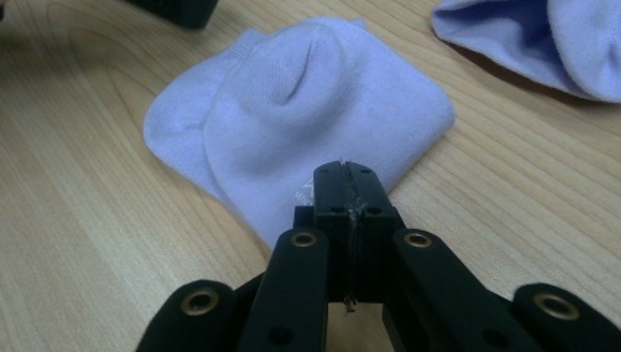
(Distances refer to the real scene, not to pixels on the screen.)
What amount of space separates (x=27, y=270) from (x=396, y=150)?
136 mm

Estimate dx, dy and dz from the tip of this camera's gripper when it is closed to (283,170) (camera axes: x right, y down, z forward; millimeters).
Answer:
(-18, -10, 1)

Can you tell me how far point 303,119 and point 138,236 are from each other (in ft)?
0.238

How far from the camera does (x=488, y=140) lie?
0.124 meters

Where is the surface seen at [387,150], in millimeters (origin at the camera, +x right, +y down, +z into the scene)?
(28, -9, 112)

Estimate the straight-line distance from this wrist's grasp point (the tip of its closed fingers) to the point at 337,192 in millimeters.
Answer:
26

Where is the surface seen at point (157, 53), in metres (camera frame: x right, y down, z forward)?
(-0.073, -0.060, 0.153)

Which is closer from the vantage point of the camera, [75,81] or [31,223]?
[31,223]

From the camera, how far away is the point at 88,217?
11.7 cm

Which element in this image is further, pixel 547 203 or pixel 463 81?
pixel 463 81

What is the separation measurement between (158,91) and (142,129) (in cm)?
2.1

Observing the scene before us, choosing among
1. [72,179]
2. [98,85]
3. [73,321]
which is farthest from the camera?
[98,85]

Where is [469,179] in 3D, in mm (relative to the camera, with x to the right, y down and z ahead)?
(59, 1, 116)

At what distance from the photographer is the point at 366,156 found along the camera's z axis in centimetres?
10.1

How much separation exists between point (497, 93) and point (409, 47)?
4.3 centimetres

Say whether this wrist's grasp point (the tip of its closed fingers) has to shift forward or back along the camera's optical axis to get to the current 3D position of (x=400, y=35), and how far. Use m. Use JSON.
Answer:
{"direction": "forward", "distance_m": 0.039}

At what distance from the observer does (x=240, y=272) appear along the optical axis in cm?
10.6

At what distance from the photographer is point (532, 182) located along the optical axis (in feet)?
0.379

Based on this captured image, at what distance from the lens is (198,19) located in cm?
13.0

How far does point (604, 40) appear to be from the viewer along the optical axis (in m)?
0.117

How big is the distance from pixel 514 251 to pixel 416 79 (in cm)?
6.9

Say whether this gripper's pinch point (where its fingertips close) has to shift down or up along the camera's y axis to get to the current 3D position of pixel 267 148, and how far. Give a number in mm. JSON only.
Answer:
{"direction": "up", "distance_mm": 18}

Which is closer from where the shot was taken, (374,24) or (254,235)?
(254,235)

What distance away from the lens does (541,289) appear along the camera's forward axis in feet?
0.193

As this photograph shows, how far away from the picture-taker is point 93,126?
13.5 centimetres

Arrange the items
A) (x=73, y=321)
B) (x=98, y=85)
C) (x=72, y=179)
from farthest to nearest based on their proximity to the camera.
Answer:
(x=98, y=85) > (x=72, y=179) > (x=73, y=321)

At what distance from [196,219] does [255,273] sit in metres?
0.030
